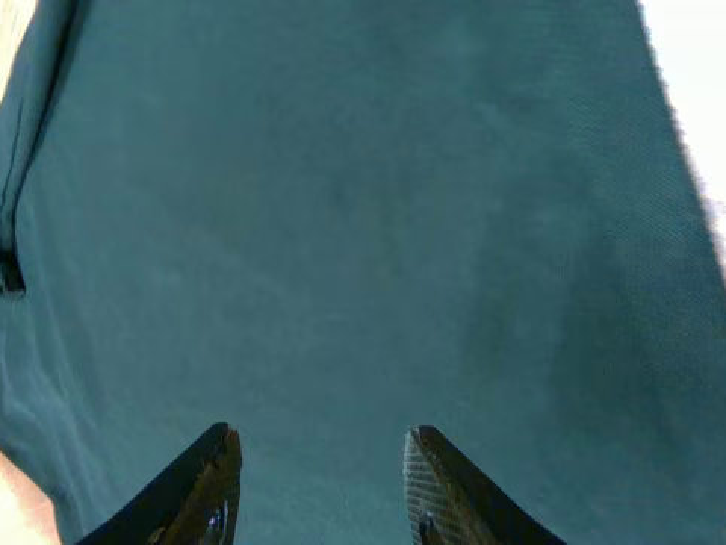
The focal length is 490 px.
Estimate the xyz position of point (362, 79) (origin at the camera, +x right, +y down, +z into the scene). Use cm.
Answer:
(-0.1, -6.4, 16.3)

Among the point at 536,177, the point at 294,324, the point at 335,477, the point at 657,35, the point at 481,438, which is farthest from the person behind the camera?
the point at 335,477

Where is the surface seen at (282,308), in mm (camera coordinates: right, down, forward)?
(-37, 16, 222)

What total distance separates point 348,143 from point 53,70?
191 millimetres

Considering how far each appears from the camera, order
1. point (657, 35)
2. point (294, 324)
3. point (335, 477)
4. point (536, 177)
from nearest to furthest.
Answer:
1. point (657, 35)
2. point (536, 177)
3. point (294, 324)
4. point (335, 477)

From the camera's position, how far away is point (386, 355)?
199 mm

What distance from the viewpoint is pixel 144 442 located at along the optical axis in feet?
1.129

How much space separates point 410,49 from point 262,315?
0.440 feet

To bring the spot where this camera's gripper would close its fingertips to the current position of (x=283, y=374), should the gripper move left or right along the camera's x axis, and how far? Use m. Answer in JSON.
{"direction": "left", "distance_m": 0.031}

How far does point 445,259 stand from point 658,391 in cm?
7.3

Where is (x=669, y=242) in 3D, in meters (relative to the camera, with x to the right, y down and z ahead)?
(0.080, -0.008, 0.136)

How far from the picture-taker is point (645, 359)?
5.89 inches

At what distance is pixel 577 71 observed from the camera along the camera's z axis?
0.434 ft

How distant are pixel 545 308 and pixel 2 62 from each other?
324 mm

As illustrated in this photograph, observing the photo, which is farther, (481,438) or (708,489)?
(481,438)

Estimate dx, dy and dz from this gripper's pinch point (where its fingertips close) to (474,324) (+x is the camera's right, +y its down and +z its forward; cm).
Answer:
(4.7, -1.6, 8.0)

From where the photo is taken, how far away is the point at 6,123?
28.9 centimetres

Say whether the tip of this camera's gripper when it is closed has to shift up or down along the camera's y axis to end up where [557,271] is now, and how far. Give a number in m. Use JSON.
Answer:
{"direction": "up", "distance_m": 0.035}

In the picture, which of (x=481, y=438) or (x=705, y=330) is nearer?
(x=705, y=330)

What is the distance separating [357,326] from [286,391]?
6.3 centimetres

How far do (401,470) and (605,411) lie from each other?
0.092 metres

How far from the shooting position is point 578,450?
6.73 inches

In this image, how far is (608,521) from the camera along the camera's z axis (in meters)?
0.174

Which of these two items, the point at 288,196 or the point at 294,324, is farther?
the point at 294,324

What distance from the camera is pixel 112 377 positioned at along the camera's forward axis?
0.336m

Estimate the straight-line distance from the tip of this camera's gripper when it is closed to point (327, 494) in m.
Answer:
0.175

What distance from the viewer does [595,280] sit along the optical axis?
149 mm
